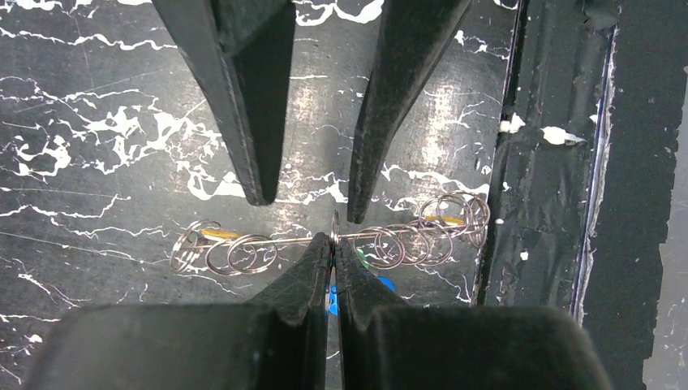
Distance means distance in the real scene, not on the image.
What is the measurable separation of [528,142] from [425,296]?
0.134 m

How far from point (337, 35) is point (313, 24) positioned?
0.065 feet

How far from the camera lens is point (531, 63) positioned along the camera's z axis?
0.257 m

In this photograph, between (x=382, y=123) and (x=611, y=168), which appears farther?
(x=611, y=168)

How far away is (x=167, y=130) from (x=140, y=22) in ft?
0.284

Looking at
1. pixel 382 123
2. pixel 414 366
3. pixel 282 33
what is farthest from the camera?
pixel 282 33

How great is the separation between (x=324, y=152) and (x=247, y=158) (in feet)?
0.532

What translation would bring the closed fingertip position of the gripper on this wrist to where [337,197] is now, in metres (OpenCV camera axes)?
(0.002, -0.019, 0.103)

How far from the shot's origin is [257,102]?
0.297ft

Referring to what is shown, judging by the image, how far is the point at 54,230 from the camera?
25.6 centimetres

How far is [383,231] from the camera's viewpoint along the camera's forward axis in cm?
25.1

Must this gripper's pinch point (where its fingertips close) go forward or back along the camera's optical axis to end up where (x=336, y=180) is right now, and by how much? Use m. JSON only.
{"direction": "forward", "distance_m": 0.104}

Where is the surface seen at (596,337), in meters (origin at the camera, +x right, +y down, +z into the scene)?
(0.181, 0.097, 0.242)

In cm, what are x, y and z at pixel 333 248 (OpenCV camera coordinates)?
(-0.2, 1.8, 12.6)

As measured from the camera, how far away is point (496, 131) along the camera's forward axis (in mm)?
253

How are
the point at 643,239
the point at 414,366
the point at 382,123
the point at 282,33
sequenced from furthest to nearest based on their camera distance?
the point at 643,239
the point at 282,33
the point at 382,123
the point at 414,366

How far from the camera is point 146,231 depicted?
0.255 metres

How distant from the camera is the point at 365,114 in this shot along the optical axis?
0.263 ft

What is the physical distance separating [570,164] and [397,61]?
24.1 centimetres

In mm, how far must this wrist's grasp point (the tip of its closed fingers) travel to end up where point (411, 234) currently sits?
115

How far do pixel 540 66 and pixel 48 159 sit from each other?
373 millimetres

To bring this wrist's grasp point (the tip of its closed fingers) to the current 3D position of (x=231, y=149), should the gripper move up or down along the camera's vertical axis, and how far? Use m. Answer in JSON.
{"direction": "up", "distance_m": 0.031}

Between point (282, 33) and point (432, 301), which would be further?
point (432, 301)

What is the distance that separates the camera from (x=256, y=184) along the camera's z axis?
0.335ft

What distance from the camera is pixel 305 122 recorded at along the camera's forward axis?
10.07 inches

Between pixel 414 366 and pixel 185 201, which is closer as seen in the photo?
pixel 414 366

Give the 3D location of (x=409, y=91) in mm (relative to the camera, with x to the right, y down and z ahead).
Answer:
(15, -23, 74)
